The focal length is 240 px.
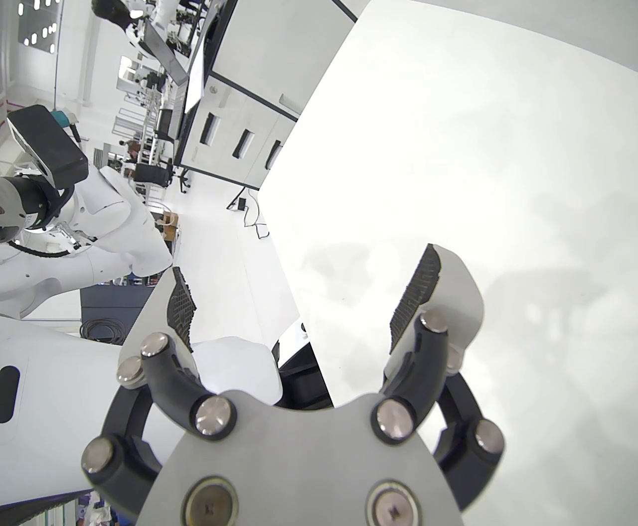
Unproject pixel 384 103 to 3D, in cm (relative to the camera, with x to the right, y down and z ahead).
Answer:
(13.7, -28.5, 44.2)

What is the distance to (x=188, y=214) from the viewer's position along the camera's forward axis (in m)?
4.042

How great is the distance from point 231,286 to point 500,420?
2.474m

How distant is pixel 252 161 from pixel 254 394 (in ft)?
2.825

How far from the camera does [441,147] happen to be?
35.0 cm

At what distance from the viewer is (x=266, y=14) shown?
63.2 cm

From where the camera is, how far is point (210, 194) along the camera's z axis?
3330 millimetres

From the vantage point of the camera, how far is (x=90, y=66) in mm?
4151

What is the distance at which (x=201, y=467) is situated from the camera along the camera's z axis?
0.047 meters

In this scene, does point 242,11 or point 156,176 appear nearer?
point 242,11

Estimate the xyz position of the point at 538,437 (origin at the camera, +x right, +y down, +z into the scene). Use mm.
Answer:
(240, 194, 225)

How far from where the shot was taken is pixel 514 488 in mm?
229

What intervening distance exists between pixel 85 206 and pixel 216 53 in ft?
2.125

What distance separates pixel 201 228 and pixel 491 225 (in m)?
3.661

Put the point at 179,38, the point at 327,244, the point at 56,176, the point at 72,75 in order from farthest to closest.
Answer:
1. the point at 72,75
2. the point at 179,38
3. the point at 327,244
4. the point at 56,176

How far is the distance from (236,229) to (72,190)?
7.828 ft

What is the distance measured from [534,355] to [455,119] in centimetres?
32.5

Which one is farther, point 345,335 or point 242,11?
point 242,11

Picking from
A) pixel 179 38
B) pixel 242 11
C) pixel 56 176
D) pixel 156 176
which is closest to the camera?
pixel 56 176

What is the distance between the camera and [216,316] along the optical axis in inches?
105.69

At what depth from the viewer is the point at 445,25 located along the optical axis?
1.190 ft

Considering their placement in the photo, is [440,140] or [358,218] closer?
[440,140]

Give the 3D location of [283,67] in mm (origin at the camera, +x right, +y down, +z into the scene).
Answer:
(-90, -608, 754)
